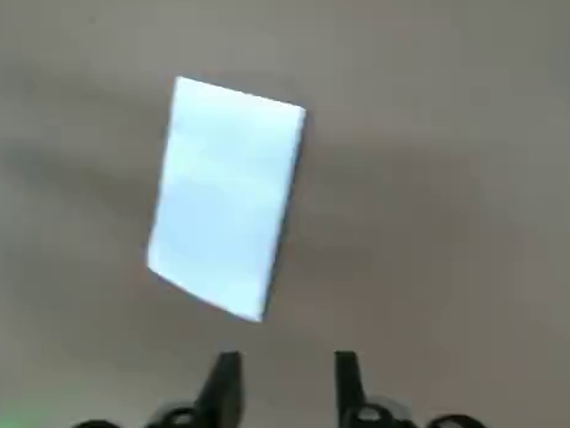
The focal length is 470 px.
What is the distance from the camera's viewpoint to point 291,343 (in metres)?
0.47

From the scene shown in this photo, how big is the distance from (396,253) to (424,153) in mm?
90

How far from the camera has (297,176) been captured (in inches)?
17.28

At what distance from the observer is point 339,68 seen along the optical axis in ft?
1.34

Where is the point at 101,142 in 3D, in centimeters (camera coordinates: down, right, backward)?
(-8.1, -20.4, -53.8)

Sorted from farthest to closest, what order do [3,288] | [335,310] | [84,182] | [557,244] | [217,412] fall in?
1. [3,288]
2. [84,182]
3. [335,310]
4. [557,244]
5. [217,412]

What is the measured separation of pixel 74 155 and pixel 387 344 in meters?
0.41

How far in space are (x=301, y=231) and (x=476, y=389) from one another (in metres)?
0.21

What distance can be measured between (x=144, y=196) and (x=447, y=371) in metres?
0.35

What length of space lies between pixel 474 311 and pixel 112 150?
1.338 ft

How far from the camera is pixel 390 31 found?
0.39 metres

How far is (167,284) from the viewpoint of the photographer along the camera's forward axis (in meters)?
0.52

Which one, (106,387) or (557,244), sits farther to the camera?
(106,387)

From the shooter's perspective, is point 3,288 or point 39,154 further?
point 3,288

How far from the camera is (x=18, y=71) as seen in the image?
57.8 centimetres

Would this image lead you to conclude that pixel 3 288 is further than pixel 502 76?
Yes

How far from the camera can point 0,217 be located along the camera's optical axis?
2.053ft

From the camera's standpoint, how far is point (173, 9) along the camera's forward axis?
18.71 inches

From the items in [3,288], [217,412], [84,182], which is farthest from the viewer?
[3,288]

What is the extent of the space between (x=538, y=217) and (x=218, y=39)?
33.0 cm

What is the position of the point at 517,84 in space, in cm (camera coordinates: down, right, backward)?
(-10.0, 17.9, -35.1)

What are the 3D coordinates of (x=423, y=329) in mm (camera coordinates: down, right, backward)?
(101, 121, -407)

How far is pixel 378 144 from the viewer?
1.322ft
